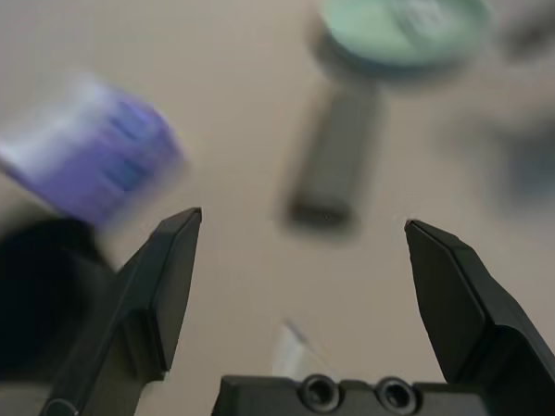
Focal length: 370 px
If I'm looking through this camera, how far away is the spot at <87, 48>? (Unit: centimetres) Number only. 50
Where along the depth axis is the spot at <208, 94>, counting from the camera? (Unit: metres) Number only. 0.43
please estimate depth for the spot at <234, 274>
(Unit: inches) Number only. 11
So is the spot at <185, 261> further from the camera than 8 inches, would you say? No
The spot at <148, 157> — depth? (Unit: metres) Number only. 0.31
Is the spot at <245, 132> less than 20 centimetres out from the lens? No
